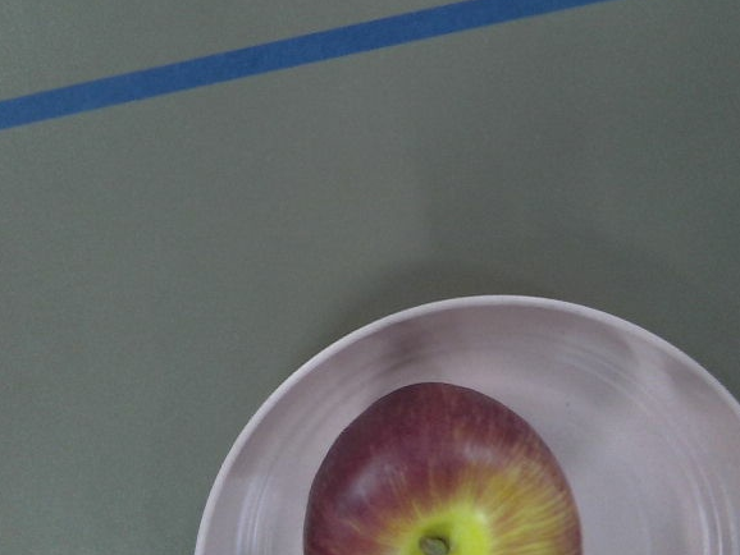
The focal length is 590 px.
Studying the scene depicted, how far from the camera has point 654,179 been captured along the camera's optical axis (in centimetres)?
21.0

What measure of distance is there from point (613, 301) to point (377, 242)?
0.088m

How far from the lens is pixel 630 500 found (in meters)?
0.212

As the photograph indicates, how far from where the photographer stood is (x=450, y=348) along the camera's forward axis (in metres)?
0.202

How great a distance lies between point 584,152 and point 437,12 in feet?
0.237

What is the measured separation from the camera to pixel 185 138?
0.703 ft

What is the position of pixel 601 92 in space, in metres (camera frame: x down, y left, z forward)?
(-0.066, -0.082, 0.209)

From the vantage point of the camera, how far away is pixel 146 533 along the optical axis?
0.736ft

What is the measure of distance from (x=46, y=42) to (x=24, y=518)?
17.6cm

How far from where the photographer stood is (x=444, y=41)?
21.0 cm

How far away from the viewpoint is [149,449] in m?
0.222

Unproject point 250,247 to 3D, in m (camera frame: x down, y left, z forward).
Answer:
(-0.011, 0.043, 0.216)

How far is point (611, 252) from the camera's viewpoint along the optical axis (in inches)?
8.36

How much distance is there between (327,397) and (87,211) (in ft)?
0.361

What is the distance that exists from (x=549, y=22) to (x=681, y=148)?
0.065 meters

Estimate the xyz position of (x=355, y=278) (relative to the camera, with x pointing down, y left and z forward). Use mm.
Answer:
(0, 5, 216)

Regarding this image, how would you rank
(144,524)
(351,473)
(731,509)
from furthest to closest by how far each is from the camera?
1. (144,524)
2. (731,509)
3. (351,473)

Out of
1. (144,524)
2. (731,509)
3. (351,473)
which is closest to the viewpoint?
(351,473)

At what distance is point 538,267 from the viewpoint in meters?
0.214

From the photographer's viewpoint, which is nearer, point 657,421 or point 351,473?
point 351,473

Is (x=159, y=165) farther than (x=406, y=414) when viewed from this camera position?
Yes

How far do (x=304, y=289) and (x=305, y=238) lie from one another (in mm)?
19
